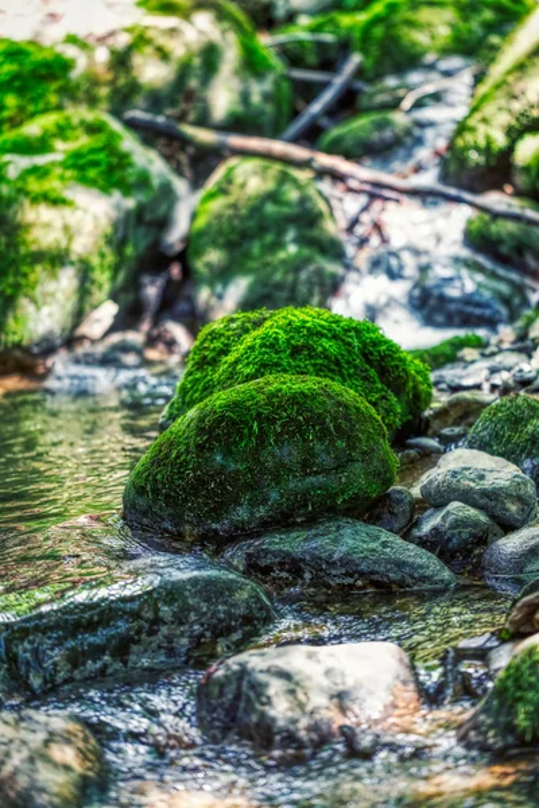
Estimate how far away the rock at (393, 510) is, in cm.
485.5
